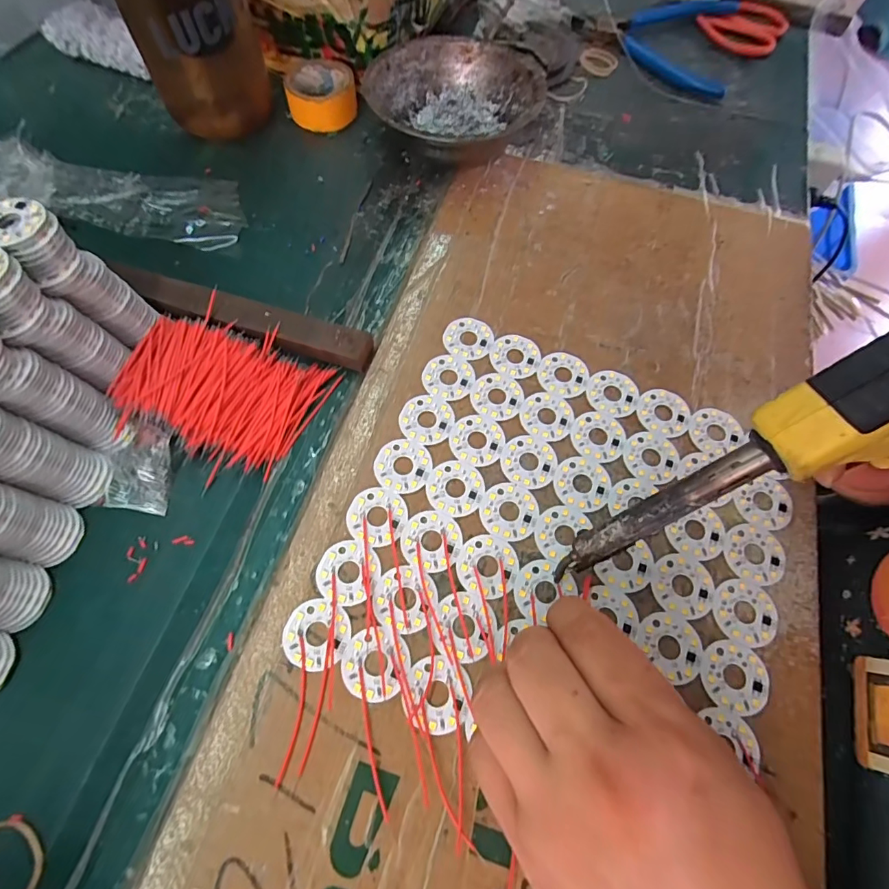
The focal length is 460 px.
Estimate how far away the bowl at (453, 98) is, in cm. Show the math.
Edge pixels: (361, 79), (543, 104)
Real span ~ 14.0 cm
Apparent span = sqrt((543 - 361)**2 + (104 - 79)**2) = 184 px
Depth = focal length * real span / apparent span = 460 * 14.0 / 184 = 35.0 cm
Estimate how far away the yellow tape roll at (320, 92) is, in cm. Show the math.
Edge pixels: (285, 96), (356, 96)
Real span ~ 5.6 cm
Apparent span = 356 - 285 = 71 px
Depth = focal length * real span / apparent span = 460 * 5.6 / 71 = 36.3 cm
